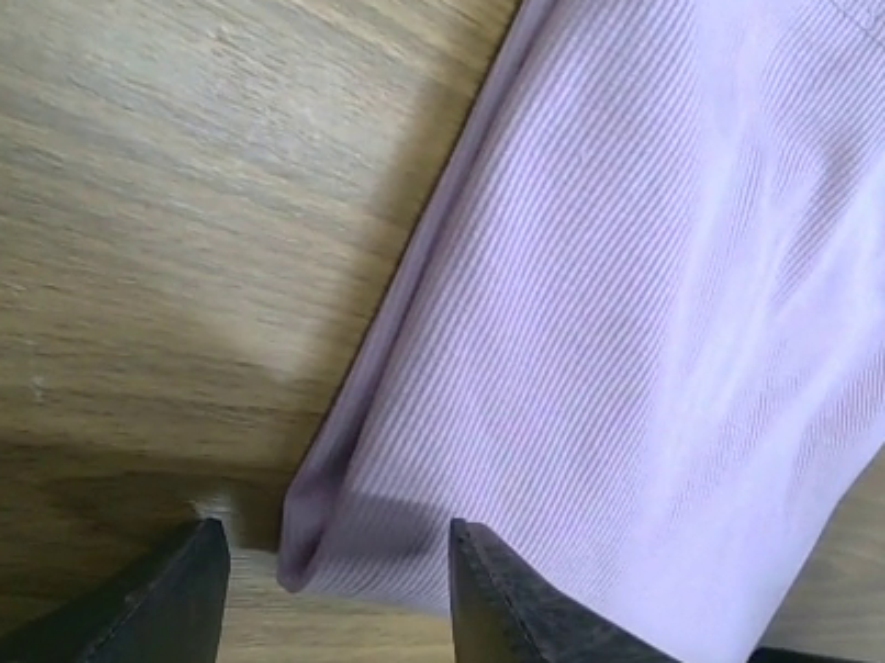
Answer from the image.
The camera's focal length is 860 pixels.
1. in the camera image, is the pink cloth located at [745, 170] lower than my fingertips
No
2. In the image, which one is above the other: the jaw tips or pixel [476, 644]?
The jaw tips
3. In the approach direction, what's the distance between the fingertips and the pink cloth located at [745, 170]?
77 millimeters
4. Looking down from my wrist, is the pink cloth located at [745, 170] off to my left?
No
